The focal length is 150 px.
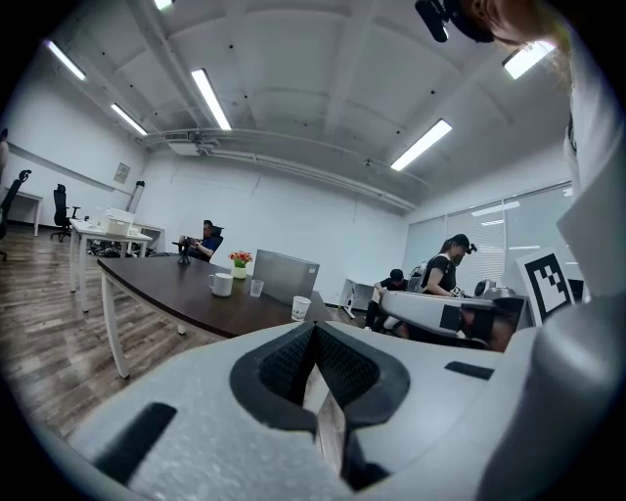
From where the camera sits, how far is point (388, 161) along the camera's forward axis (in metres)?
2.831

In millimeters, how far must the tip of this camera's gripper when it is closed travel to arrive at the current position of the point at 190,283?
770

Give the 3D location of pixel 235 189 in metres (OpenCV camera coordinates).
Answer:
(-1.828, -1.437, 3.125)

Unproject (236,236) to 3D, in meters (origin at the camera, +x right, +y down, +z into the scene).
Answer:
(-1.709, -0.303, 3.090)

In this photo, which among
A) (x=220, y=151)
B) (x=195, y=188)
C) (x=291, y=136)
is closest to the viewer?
(x=291, y=136)

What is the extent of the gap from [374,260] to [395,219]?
49.33 inches

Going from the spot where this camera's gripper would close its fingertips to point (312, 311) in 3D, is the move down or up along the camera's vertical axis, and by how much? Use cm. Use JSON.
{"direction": "down", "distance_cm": 26.2}

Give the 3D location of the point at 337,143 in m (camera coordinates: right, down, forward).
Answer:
(0.591, -2.464, 2.948)

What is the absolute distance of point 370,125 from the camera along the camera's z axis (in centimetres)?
228.1

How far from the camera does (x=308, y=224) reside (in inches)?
129.01

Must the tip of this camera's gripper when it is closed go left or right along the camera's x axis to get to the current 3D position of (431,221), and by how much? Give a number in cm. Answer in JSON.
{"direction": "right", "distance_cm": 243.1}

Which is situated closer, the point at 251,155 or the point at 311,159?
the point at 251,155

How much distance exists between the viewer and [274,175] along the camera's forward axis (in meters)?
3.249

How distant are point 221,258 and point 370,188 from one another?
141.23 inches

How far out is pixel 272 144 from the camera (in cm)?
305.6

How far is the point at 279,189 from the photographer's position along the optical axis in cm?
324.7

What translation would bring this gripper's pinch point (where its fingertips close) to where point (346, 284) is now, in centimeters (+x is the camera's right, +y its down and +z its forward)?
(78.7, 74.6, 319.9)

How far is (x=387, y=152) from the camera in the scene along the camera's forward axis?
278.0 centimetres

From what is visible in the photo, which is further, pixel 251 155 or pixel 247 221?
pixel 247 221

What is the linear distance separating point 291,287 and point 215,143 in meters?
3.881

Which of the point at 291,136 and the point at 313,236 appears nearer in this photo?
the point at 291,136

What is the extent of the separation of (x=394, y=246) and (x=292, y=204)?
105.37 inches

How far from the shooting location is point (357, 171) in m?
3.202

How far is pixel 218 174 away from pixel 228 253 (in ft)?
6.644

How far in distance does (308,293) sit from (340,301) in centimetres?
272.7

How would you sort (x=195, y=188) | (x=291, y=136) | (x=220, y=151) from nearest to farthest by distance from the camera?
(x=291, y=136) < (x=220, y=151) < (x=195, y=188)

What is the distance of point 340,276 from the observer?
3296 mm
